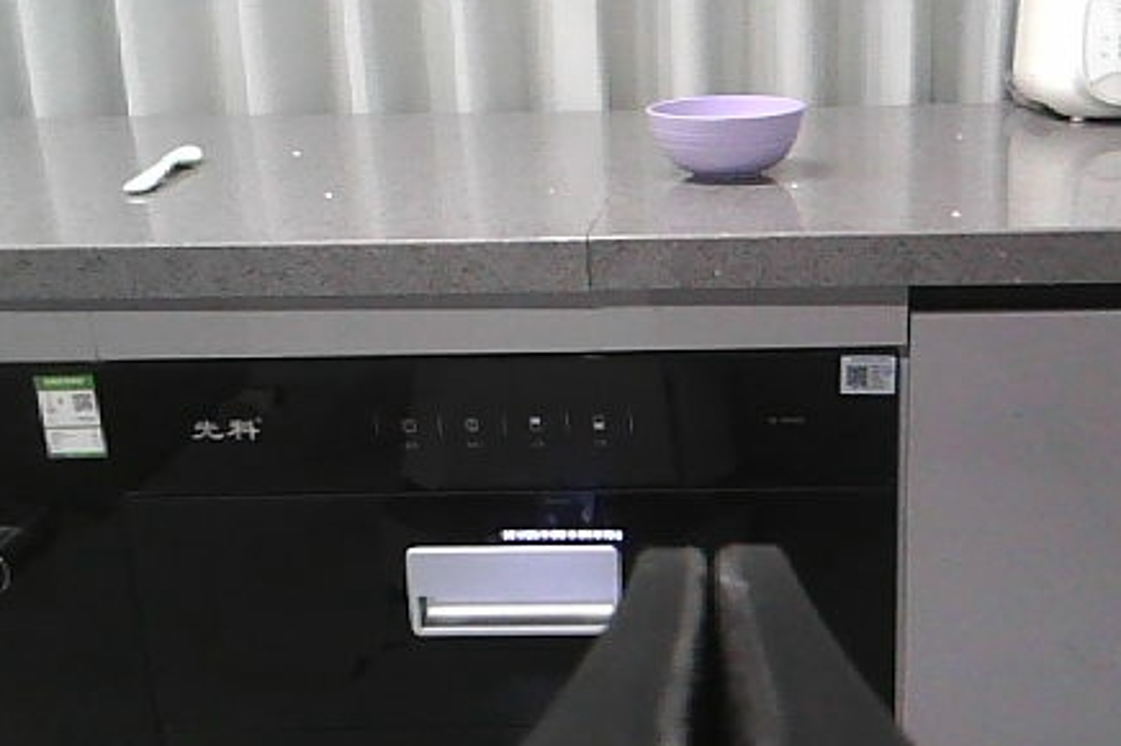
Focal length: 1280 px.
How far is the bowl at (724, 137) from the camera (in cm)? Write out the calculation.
Real span ≈ 11.4 cm
Edges: (656, 137), (795, 137)
Span in the image = 795 - 656 = 139 px
Depth = focal length · real span / span in the image = 1280 · 11.4 / 139 = 105.0 cm
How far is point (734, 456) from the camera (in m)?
0.922
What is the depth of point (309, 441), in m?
0.927
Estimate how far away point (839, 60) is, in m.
1.480
